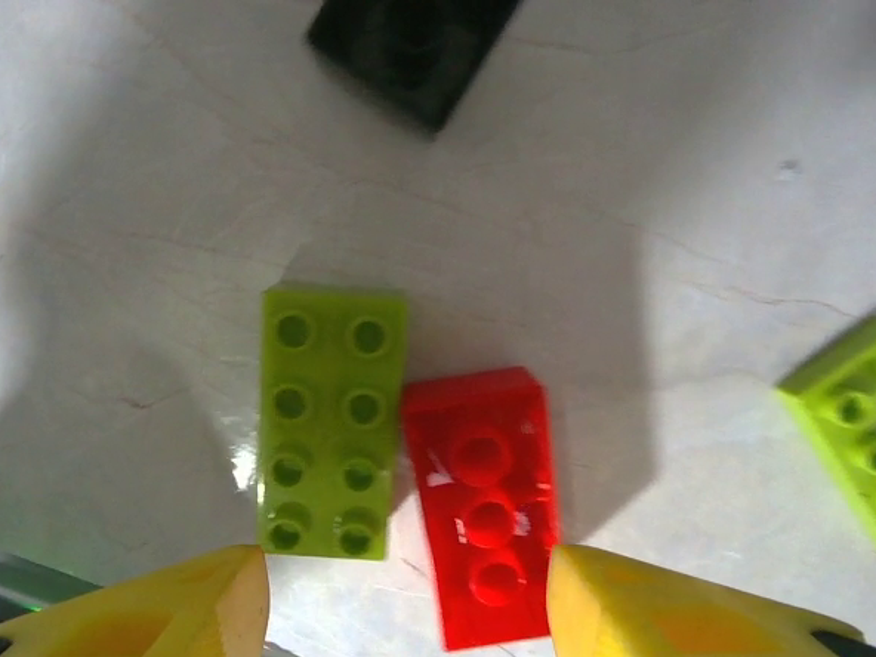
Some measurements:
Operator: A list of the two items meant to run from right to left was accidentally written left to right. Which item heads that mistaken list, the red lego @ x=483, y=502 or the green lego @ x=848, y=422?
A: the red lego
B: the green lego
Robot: A
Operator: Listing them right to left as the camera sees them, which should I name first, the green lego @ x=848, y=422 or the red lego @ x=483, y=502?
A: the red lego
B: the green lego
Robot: B
